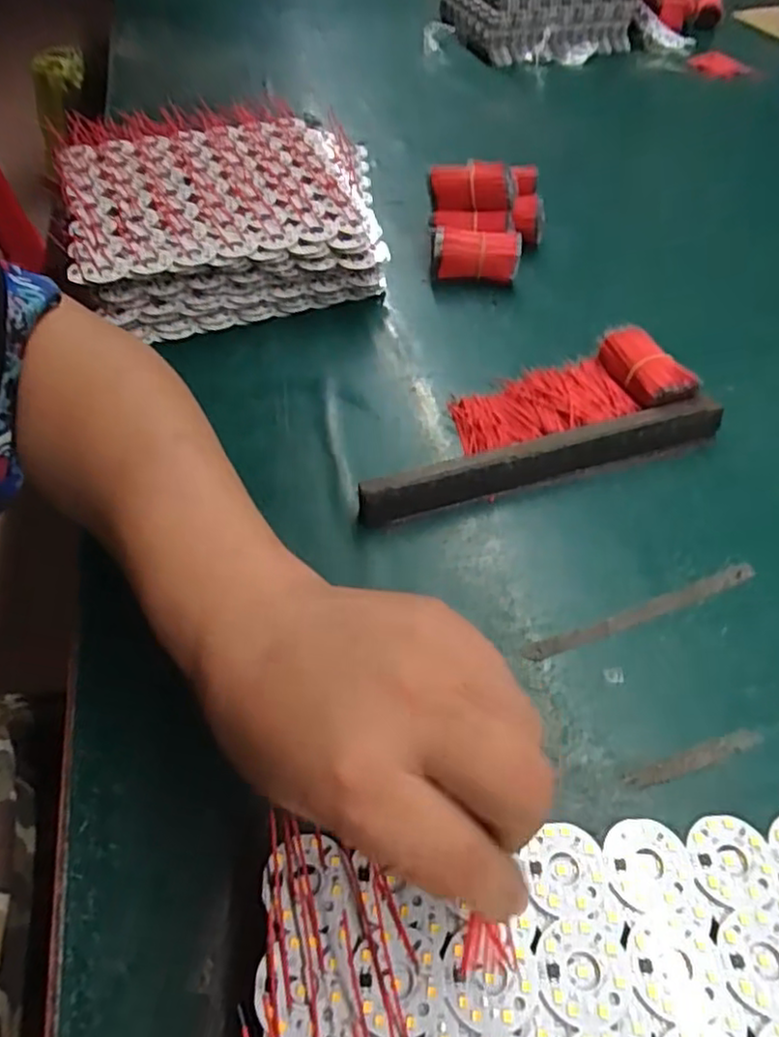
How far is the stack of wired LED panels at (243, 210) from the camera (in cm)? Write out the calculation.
Edge pixels: (61, 245), (386, 243)
Actual size ≈ 27.7 cm
Size in the image = √((386 − 61)² + (245 − 243)²) = 325 px
Focal length ≈ 670 px
Depth = focal length × actual size ÷ size in the image = 670 × 27.7 ÷ 325 = 57.1 cm
